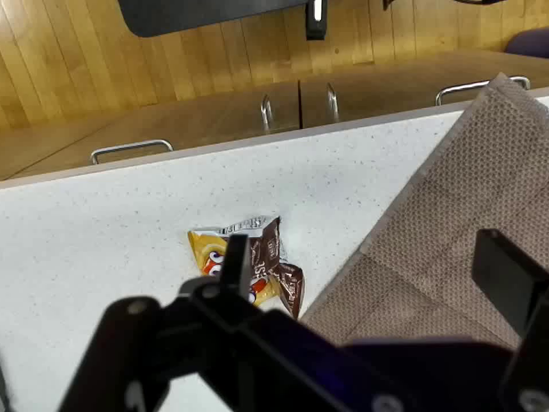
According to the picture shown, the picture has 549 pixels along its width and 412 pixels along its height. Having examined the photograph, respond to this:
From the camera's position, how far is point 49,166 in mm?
656

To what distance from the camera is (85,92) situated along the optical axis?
4.029 feet

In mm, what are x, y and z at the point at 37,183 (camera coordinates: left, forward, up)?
(238, 425, 23)

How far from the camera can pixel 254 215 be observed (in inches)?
16.77

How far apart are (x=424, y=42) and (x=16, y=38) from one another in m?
1.137

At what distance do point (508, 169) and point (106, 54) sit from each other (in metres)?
1.123

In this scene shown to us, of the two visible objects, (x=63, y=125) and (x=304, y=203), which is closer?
(x=304, y=203)

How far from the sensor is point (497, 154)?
1.267 feet

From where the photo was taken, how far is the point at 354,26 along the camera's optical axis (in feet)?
3.713

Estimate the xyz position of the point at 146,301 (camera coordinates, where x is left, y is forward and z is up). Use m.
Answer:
(0.033, 0.110, -0.025)

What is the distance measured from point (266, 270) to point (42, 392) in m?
0.366

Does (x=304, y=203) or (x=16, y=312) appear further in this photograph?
(x=16, y=312)

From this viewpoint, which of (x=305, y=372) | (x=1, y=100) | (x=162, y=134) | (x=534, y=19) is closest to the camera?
(x=305, y=372)

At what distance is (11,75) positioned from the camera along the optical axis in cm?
121.8

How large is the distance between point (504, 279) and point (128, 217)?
37.3 cm

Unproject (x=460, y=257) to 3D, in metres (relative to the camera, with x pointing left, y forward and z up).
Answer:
(-0.194, 0.432, -0.053)

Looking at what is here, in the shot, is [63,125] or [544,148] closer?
[544,148]

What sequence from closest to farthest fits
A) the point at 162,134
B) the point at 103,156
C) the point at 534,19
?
the point at 103,156, the point at 162,134, the point at 534,19

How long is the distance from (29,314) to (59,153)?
0.357 m

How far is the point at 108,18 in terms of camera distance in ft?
3.756

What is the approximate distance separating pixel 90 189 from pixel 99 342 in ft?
1.192

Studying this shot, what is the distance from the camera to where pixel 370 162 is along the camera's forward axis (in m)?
0.398

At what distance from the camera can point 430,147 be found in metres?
0.390
